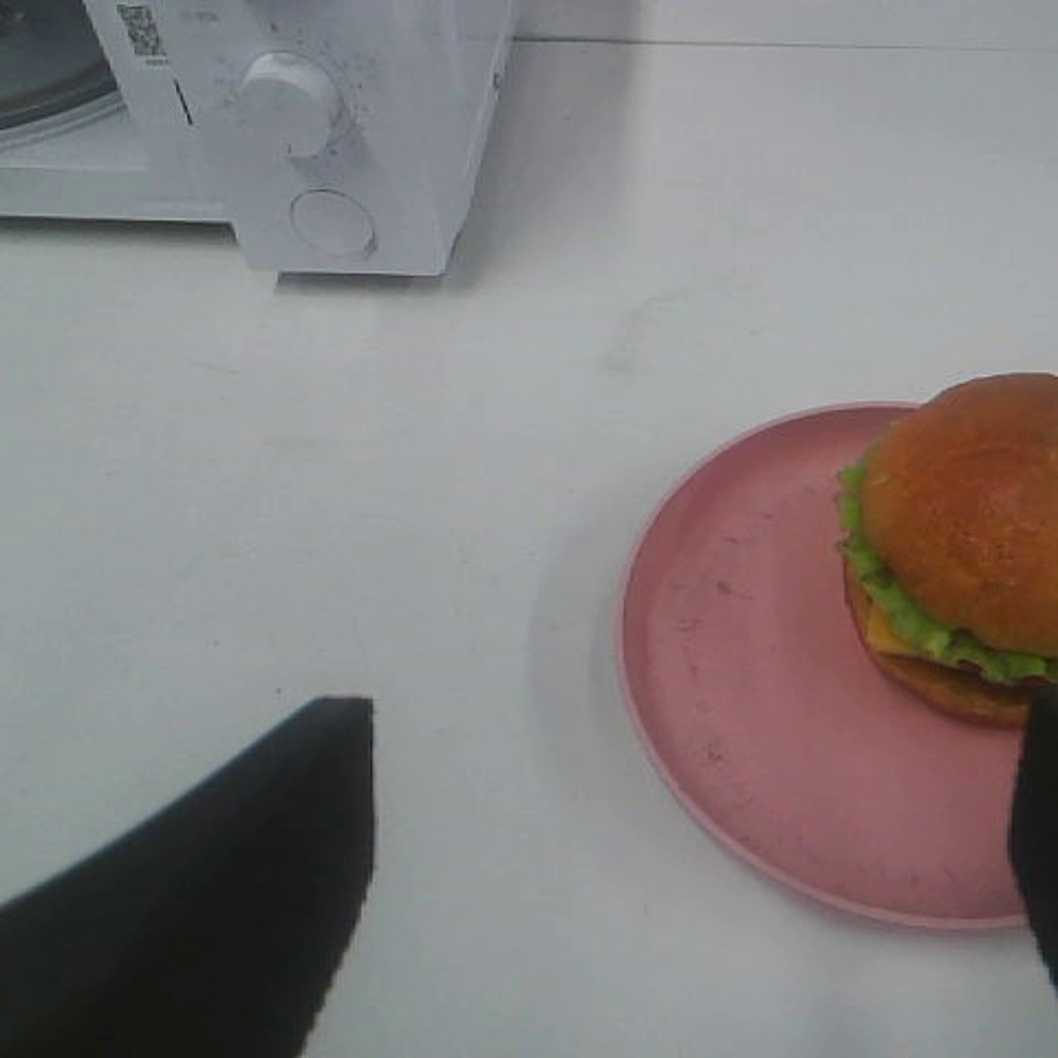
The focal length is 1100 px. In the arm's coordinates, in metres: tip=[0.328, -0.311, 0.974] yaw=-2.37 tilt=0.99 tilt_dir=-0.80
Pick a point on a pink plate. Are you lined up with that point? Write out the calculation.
Pink plate: at (741, 664)
Where the gripper would land if lowered straight down: below the picture
Gap right in the picture ~ 0.025 m
Gap up in the picture ~ 0.135 m
Picture right, in the arm's axes = (cos(yaw), sin(yaw)) = (cos(-2.37), sin(-2.37)) = (-0.717, -0.697)
Picture up, in the arm's axes = (-sin(yaw), cos(yaw)) = (0.697, -0.717)
Move = gap right * picture right + gap up * picture up = 0.025 * (-0.717, -0.697) + 0.135 * (0.697, -0.717) = (0.076, -0.114) m
Target = tip + move = (0.328, -0.311) + (0.076, -0.114) = (0.404, -0.425) m
Length of the move = sqrt(0.076**2 + (-0.114)**2) = 0.137 m
Lined up (within 0.02 m)? 0.137 >= 0.02, so no
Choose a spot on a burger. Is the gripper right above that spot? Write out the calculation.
Burger: at (1028, 541)
Where the gripper would land if lowered straight down: below the picture
Gap right in the picture ~ 0.103 m
Gap up in the picture ~ 0.130 m
Picture right, in the arm's axes = (cos(yaw), sin(yaw)) = (cos(-2.37), sin(-2.37)) = (-0.717, -0.697)
Picture up, in the arm's axes = (-sin(yaw), cos(yaw)) = (0.697, -0.717)
Move = gap right * picture right + gap up * picture up = 0.103 * (-0.717, -0.697) + 0.130 * (0.697, -0.717) = (0.017, -0.165) m
Target = tip + move = (0.328, -0.311) + (0.017, -0.165) = (0.345, -0.476) m
Length of the move = sqrt(0.017**2 + (-0.165)**2) = 0.166 m
Lined up (within 0.02 m)? 0.166 >= 0.02, so no
